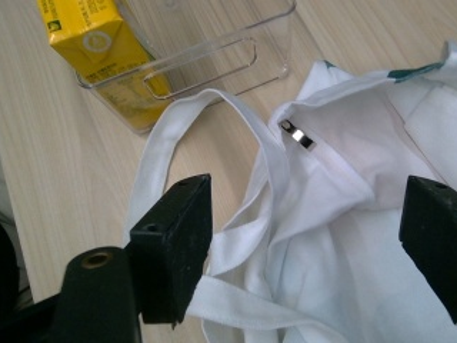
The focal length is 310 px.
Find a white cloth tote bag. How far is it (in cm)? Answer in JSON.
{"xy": [313, 279], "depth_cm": 21.7}
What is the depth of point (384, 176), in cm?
22.3
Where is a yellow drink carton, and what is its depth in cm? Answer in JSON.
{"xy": [93, 39], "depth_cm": 17.1}
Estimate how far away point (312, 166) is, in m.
0.240
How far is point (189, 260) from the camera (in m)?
0.078
